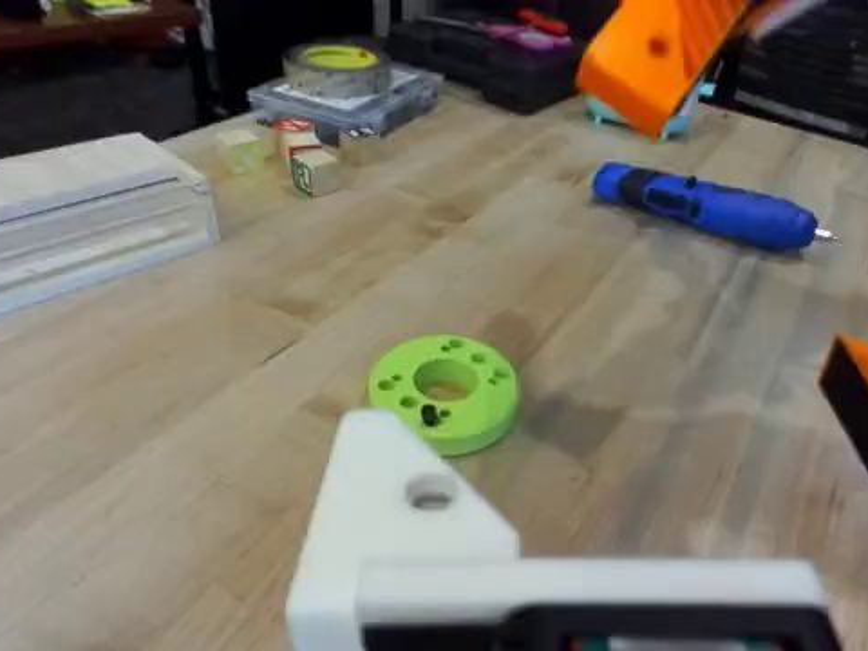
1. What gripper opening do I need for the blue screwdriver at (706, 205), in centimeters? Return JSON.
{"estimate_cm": 4.4}
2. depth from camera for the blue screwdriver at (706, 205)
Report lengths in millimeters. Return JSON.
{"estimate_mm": 586}
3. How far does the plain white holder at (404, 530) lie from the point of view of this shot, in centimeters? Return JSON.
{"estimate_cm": 10.1}
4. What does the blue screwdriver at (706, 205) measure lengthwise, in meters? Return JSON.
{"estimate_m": 0.228}
